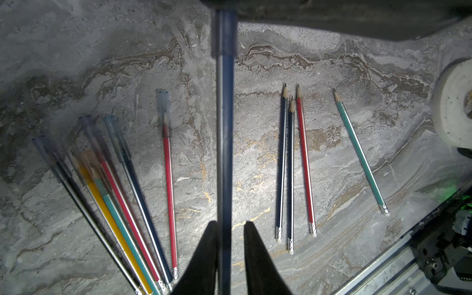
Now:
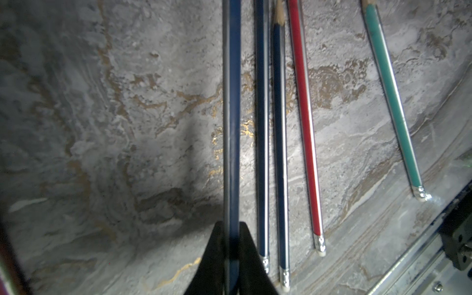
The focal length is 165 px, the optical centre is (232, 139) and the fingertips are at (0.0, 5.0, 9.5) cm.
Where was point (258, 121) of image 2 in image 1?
[279, 154]
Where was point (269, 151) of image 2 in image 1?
[284, 169]
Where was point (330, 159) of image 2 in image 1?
[319, 178]
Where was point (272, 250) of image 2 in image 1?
[284, 227]
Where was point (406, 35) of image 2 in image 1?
[365, 114]
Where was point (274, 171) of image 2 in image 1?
[286, 181]
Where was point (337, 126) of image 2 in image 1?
[323, 160]
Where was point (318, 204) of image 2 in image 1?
[311, 203]
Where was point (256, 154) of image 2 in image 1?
[277, 170]
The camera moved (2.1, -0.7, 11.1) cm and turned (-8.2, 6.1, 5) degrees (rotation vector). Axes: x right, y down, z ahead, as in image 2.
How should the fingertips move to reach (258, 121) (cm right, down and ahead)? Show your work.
Same point in image 1: (279, 154)
Lens distortion: small
Corrected for the turn = (279, 154) rotated by (8.2, -6.1, -5) degrees = (261, 127)
Parallax in y = 127 - 121 = 6 px, too small to triangulate
Depth by eye ≈ 10.0 cm
Right of the camera = (x - centre x) × depth / focal length = (258 - 232) × 10.0 / 165 = 1.6 cm
Down from the camera = (y - centre y) × depth / focal length = (121 - 139) × 10.0 / 165 = -1.1 cm
From the fingertips = (right, down, depth) - fingertips = (1.6, -1.1, 10.0) - (0.0, 5.0, 9.5) = (1.6, -6.1, 0.5) cm
Between the fingers? no
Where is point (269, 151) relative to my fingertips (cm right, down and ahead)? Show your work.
Same point in image 1: (284, 169)
Lens distortion: small, but non-square pixels can throw off triangulation
Depth by eye ≈ 10.3 cm
Right of the camera = (x - centre x) × depth / focal length = (269 - 232) × 10.3 / 165 = 2.3 cm
Down from the camera = (y - centre y) × depth / focal length = (151 - 139) × 10.3 / 165 = 0.7 cm
From the fingertips = (right, down, depth) - fingertips = (2.3, 0.7, 10.3) - (0.0, 5.0, 9.5) = (2.3, -4.3, 0.8) cm
Between the fingers? no
